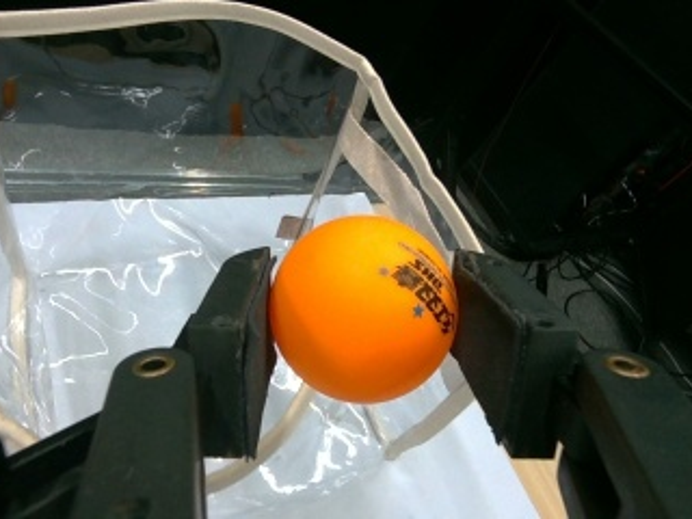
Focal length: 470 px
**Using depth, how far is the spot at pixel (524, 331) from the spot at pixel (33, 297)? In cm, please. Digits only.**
36.6

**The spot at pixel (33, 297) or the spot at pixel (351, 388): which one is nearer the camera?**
spot at pixel (351, 388)

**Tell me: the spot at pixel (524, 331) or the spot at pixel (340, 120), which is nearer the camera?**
spot at pixel (524, 331)

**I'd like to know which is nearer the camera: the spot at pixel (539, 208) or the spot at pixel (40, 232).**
spot at pixel (40, 232)

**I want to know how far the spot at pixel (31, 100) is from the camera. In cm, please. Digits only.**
26.0

